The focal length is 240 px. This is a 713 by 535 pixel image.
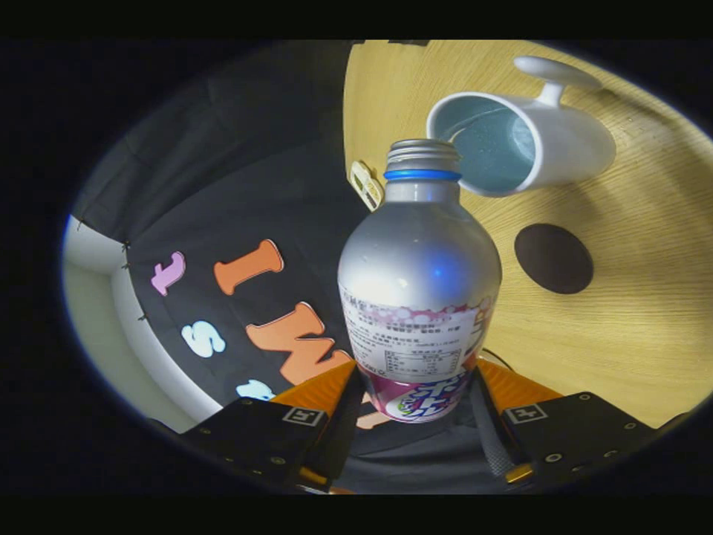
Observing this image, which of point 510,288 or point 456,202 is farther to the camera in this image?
point 510,288

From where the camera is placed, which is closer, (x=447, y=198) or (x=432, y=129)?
(x=447, y=198)

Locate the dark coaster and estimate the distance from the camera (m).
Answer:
(553,257), 0.151 m

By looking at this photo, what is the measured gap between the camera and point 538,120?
60 mm

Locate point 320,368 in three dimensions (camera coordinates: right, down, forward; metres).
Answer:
(-0.126, 0.358, 0.699)

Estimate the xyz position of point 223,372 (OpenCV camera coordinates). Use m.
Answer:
(-0.481, 0.394, 0.675)

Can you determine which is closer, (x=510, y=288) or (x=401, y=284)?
(x=401, y=284)

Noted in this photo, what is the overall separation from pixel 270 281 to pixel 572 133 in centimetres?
71.1

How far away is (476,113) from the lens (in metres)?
0.102

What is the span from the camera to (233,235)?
65.6cm

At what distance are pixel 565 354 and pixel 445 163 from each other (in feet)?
0.930

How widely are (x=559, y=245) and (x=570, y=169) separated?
0.303 ft

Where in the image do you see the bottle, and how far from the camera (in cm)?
[418, 282], 7.2 cm

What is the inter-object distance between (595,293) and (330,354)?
698 mm

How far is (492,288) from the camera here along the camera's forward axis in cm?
7.6

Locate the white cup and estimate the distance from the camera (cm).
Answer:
[520, 140], 11.4 cm

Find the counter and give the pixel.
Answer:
(668, 312)

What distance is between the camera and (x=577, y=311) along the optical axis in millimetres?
149

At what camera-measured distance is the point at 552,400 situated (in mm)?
56

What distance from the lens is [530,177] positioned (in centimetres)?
7.8

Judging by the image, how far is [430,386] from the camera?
0.303 ft
